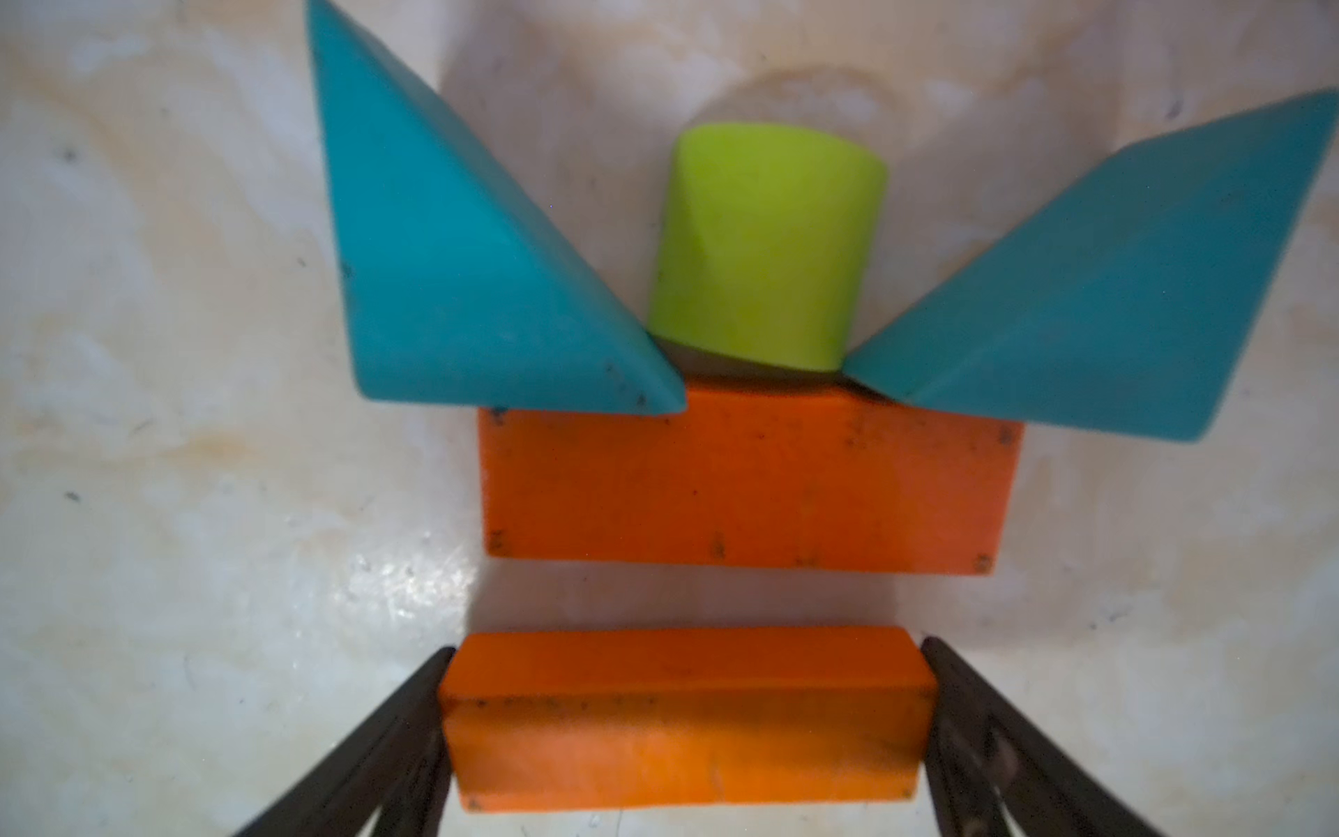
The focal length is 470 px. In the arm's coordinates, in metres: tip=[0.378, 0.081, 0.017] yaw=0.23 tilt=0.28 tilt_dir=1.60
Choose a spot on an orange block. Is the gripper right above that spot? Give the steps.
Orange block: at (681, 723)
Going straight down, the gripper lands at: (671, 682)
Offset right in the picture ≈ 0.001 m
Offset up in the picture ≈ 0.002 m
Picture right, in the arm's axes = (cos(yaw), sin(yaw)) = (cos(0.23), sin(0.23)) = (0.974, 0.228)
Picture up, in the arm's axes = (-sin(yaw), cos(yaw)) = (-0.228, 0.974)
Move = offset right × picture right + offset up × picture up = 0.001 × (0.974, 0.228) + 0.002 × (-0.228, 0.974) = (0.001, 0.002) m
Goal = tip + move = (0.378, 0.081) + (0.001, 0.002) = (0.379, 0.083) m
Length of the move = √(0.001² + 0.002²) = 0.002 m
Lined up (within 0.02 m)? 0.002 < 0.02, so yes
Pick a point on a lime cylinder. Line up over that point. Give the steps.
Lime cylinder: at (762, 245)
Going straight down, the gripper lands at: (671, 682)
Offset right in the picture ≈ 0.013 m
Offset up in the picture ≈ 0.077 m
Picture right, in the arm's axes = (cos(yaw), sin(yaw)) = (cos(0.23), sin(0.23)) = (0.974, 0.228)
Picture up, in the arm's axes = (-sin(yaw), cos(yaw)) = (-0.228, 0.974)
Move = offset right × picture right + offset up × picture up = 0.013 × (0.974, 0.228) + 0.077 × (-0.228, 0.974) = (-0.005, 0.078) m
Goal = tip + move = (0.378, 0.081) + (-0.005, 0.078) = (0.373, 0.159) m
Length of the move = √((-0.005)² + 0.078²) = 0.078 m
Lined up before moving (within 0.02 m)? 0.078 ≥ 0.02, so no
